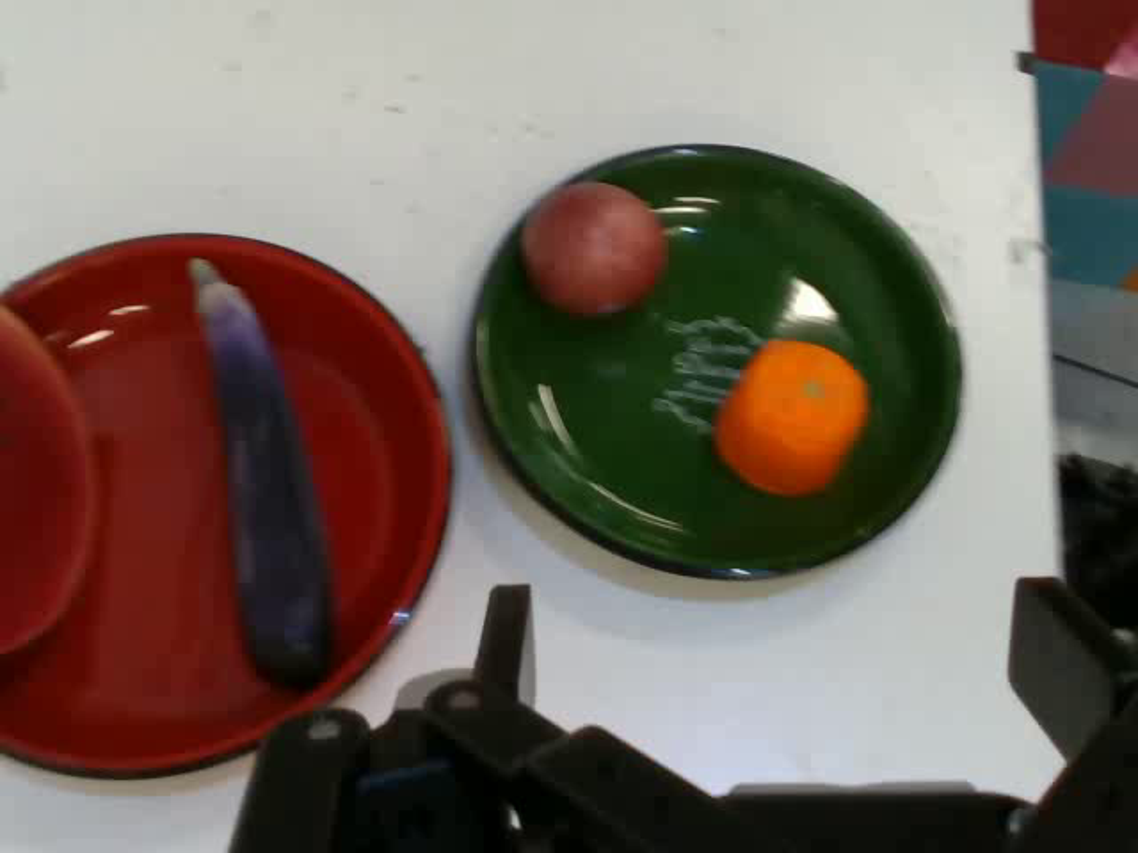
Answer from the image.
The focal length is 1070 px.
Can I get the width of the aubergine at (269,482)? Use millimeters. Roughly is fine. 33 millimeters
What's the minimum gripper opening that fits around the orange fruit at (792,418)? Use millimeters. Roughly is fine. 57 millimeters
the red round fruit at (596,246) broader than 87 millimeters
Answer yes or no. no
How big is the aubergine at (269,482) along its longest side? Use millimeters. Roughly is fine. 177 millimeters
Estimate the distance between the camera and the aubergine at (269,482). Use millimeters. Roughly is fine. 447 millimeters
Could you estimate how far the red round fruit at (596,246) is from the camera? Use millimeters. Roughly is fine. 478 millimeters
